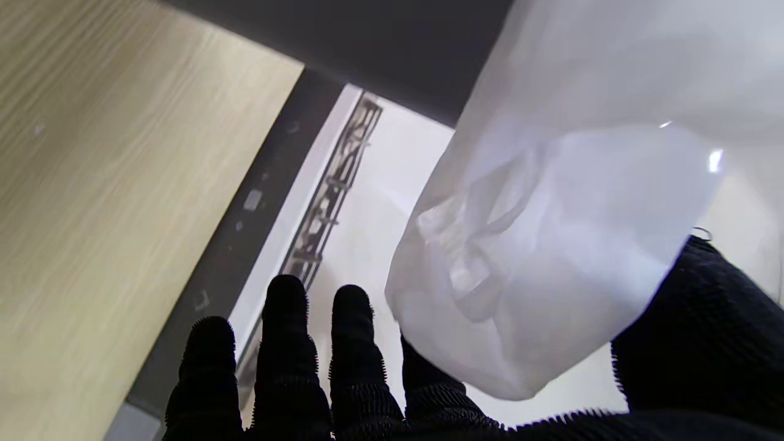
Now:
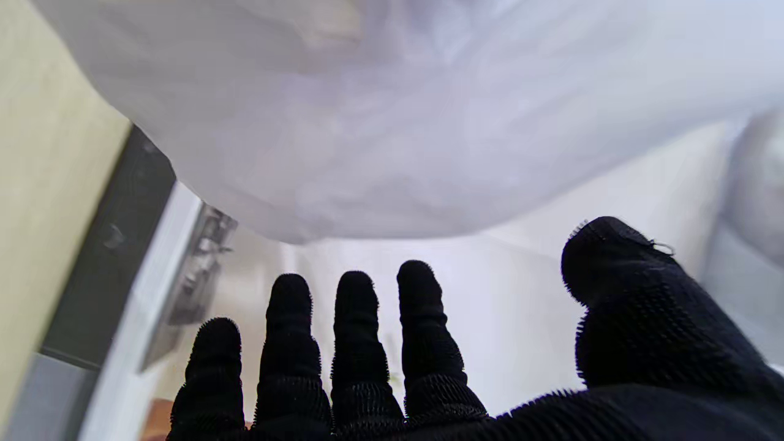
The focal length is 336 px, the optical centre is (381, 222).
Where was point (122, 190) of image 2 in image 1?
[215, 261]
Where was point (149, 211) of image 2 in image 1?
[234, 279]
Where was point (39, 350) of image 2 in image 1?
[125, 400]
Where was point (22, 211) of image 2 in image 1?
[146, 277]
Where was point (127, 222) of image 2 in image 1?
[215, 289]
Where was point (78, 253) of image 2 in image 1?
[173, 314]
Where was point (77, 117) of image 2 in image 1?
[196, 204]
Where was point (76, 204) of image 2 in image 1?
[181, 272]
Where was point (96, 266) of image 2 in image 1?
[186, 326]
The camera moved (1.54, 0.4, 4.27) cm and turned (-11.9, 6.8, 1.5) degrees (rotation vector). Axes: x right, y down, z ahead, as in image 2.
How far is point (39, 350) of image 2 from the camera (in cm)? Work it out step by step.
Same point in image 1: (125, 400)
Lens distortion: too large to triangulate
Depth ≈ 30.9 cm
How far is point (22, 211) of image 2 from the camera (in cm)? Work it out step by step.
Same point in image 1: (146, 277)
Lens distortion: too large to triangulate
Depth ≈ 25.2 cm
